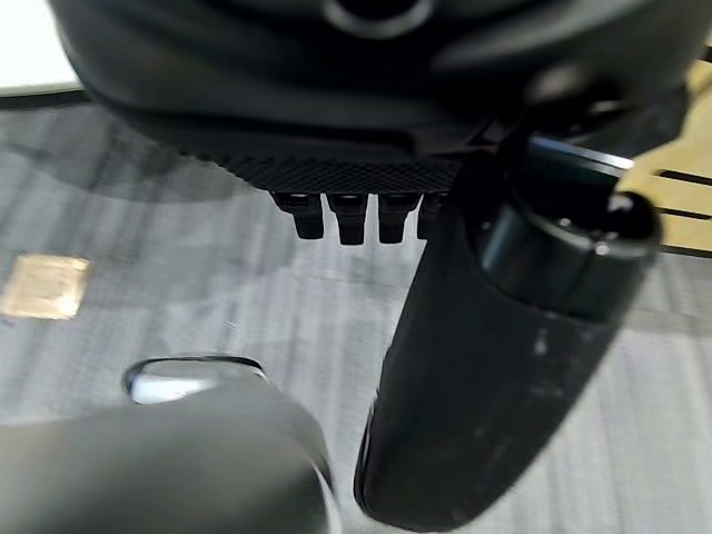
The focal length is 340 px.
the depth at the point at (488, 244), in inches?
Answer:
Somewhere near 1.9 in.
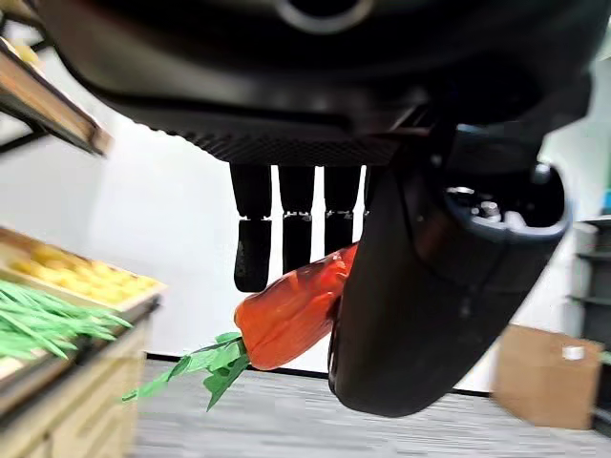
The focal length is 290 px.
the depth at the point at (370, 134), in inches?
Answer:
Somewhere near 2.5 in.
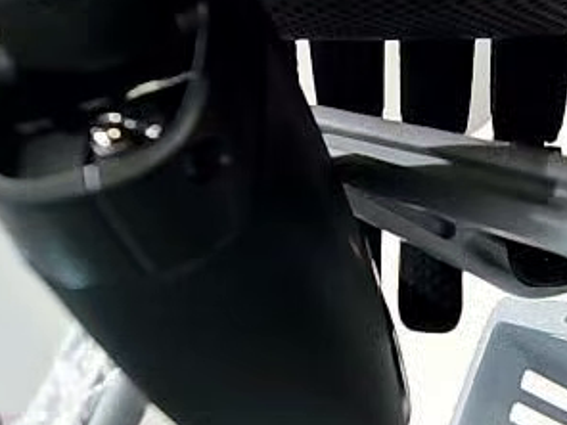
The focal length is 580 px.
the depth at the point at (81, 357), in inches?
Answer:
Somewhere near 4.4 in.
